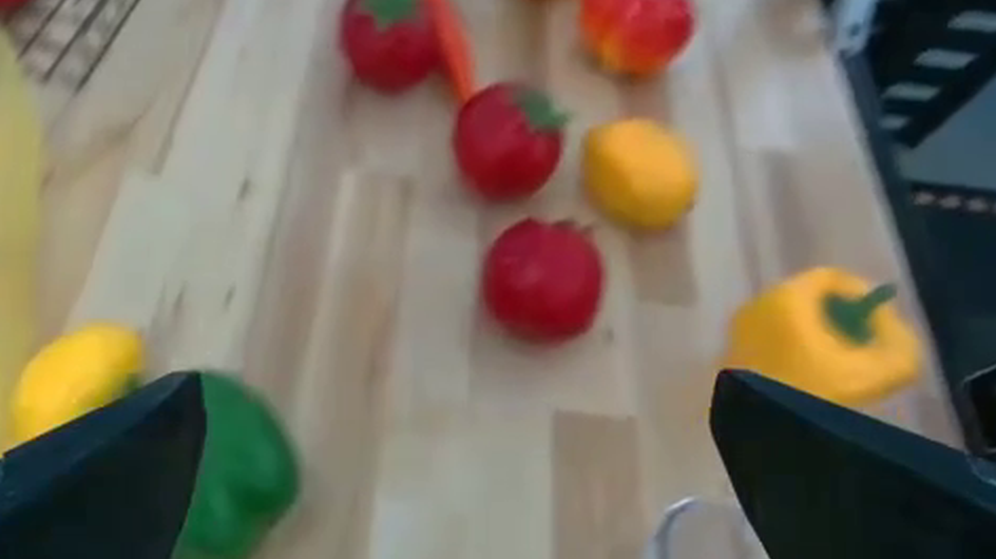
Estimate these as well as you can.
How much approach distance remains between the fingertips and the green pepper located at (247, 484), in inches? About 5.3 inches.
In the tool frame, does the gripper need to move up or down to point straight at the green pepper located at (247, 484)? Down.
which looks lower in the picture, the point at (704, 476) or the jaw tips The point at (704, 476).
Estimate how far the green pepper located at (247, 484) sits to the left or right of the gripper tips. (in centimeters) Left: 7.0 centimeters.
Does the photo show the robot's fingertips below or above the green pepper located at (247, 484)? Above.
